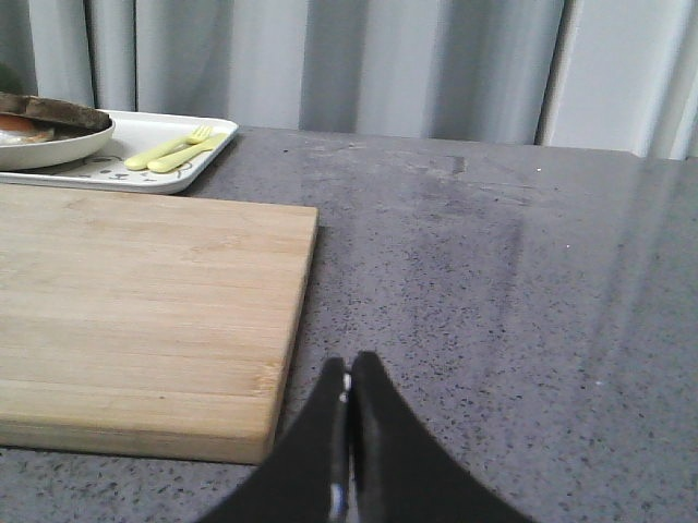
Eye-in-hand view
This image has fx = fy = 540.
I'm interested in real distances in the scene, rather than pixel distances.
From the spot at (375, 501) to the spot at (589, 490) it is 0.18 metres.
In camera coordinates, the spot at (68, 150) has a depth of 0.48 metres.
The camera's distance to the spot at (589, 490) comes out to 0.20 metres.
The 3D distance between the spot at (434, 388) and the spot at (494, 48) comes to 0.58 metres.
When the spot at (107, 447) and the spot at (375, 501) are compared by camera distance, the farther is the spot at (107, 447).
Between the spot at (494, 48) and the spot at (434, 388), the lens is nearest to the spot at (434, 388).
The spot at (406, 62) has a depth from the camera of 0.72 metres.
